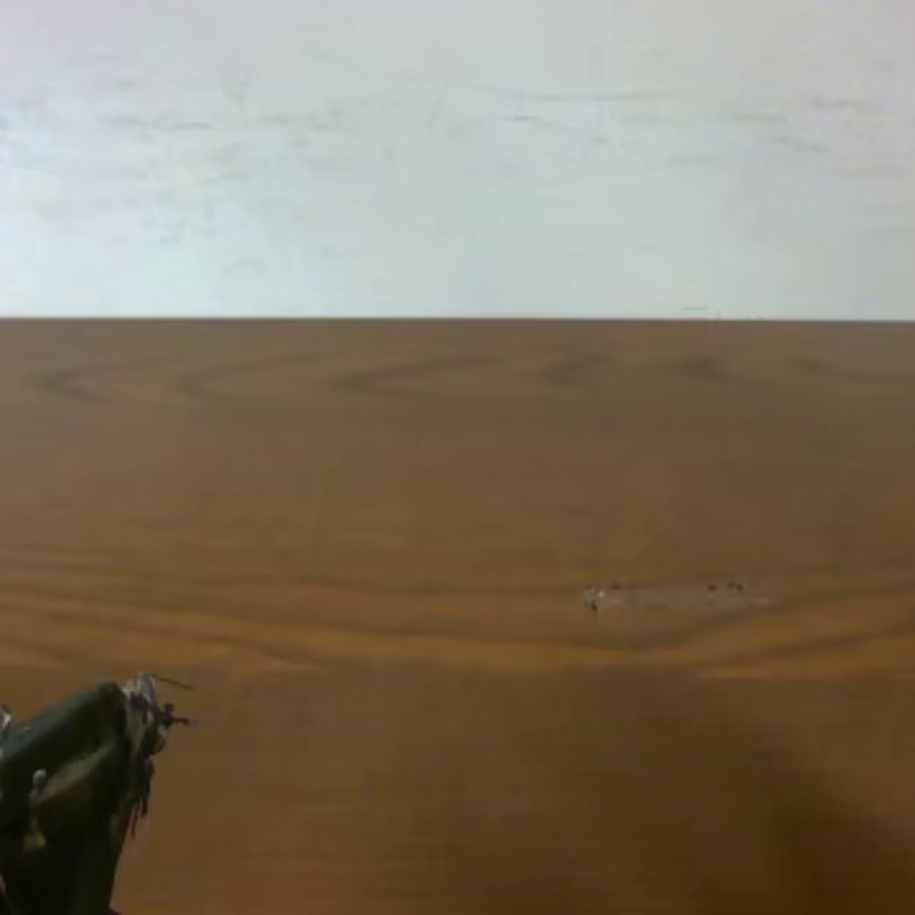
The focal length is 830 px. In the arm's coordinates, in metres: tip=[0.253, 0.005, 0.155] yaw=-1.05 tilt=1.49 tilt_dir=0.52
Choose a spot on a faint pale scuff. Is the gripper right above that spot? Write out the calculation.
Faint pale scuff: at (672, 598)
Spot straight below the gripper: below the image
Gap right in the image ≈ 0.055 m
Gap up in the image ≈ 0.216 m
Image right, in the arm's axes = (cos(yaw), sin(yaw)) = (cos(-1.05), sin(-1.05)) = (0.498, -0.867)
Image up, in the arm's axes = (-sin(yaw), cos(yaw)) = (0.867, 0.498)
Move = gap right × image right + gap up × image up = 0.055 × (0.498, -0.867) + 0.216 × (0.867, 0.498) = (0.215, 0.060) m
Goal = tip + move = (0.253, 0.005) + (0.215, 0.060) = (0.468, 0.065) m
Distance to move = √(0.215² + 0.060²) = 0.223 m
Lined up (within 0.02 m)? 0.223 ≥ 0.02, so no
